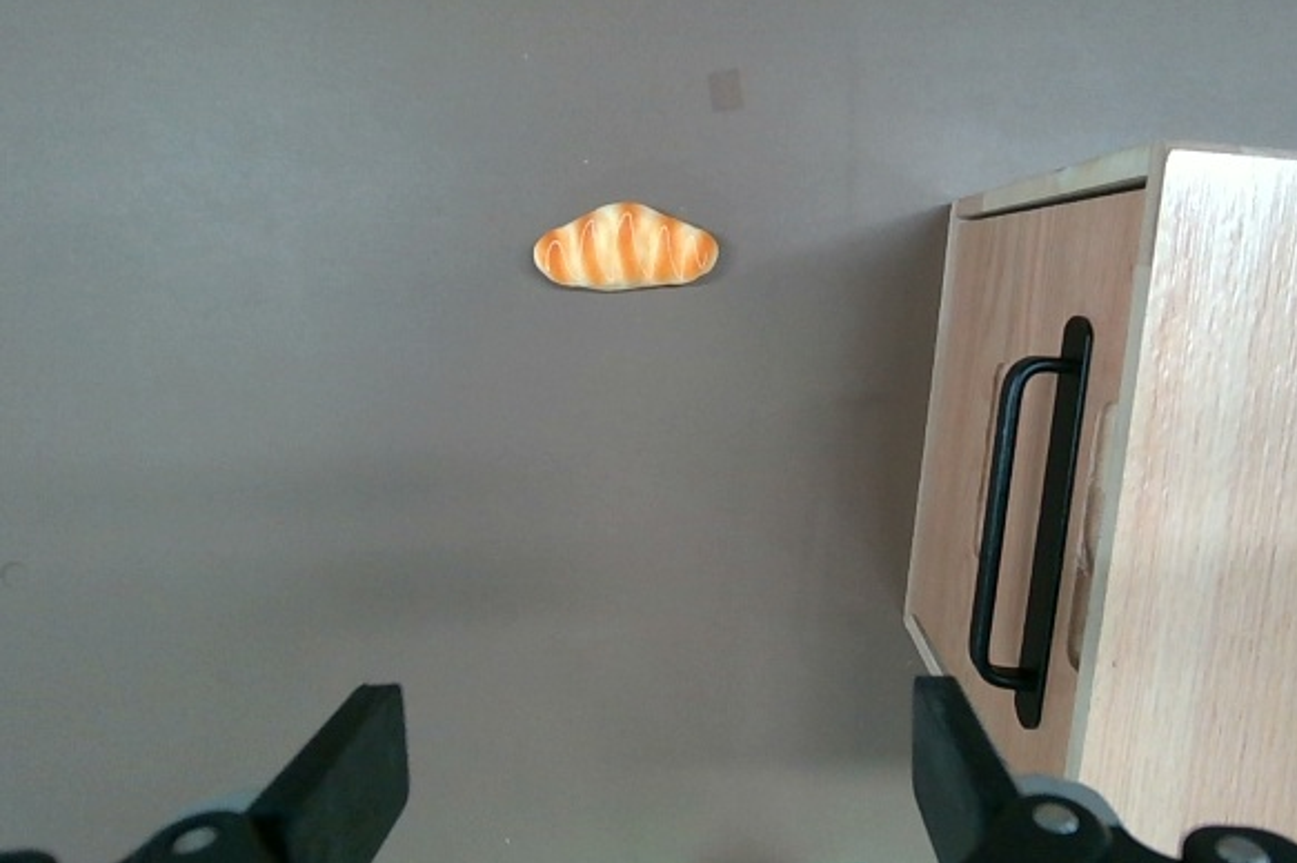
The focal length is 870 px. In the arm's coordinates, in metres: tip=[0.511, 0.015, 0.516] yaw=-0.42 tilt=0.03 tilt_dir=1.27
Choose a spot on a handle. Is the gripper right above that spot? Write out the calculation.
Handle: pixel (1026, 677)
Spot straight below the gripper: (702, 356)
Gap right in the image ≈ 0.162 m
Gap up in the image ≈ -0.133 m
Image right, in the arm's axes = (cos(yaw), sin(yaw)) = (cos(-0.42), sin(-0.42)) = (0.913, -0.408)
Image up, in the arm's axes = (-sin(yaw), cos(yaw)) = (0.408, 0.913)
Move = gap right * image right + gap up * image up = 0.162 * (0.913, -0.408) + (-0.133) * (0.408, 0.913) = (0.094, -0.188) m
New position = tip + move = (0.511, 0.015) + (0.094, -0.188) = (0.605, -0.173) m
Distance to move = sqrt(0.094^2 + (-0.188)^2) = 0.210 m
Lined up (within 0.02 m)? 0.210 >= 0.02, so no
